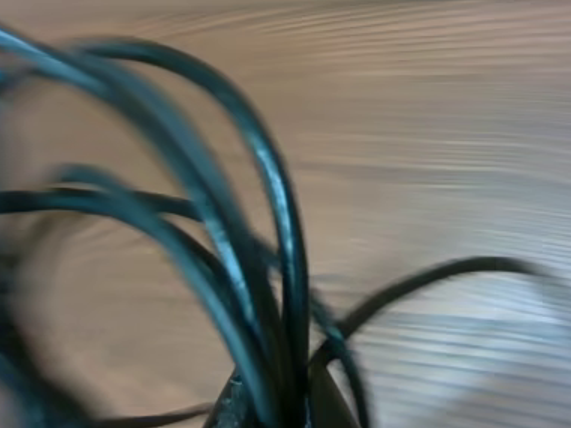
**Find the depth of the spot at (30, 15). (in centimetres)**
The camera is 67.8 cm from the spot at (30, 15).

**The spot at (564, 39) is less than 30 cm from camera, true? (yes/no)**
No

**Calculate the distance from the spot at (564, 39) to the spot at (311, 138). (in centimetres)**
Best guess: 21.4 cm.

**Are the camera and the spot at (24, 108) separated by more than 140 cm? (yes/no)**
No

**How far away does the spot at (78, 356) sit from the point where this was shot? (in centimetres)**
46.2 cm, roughly.

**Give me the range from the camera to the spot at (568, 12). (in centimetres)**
About 37.4 cm from the camera.

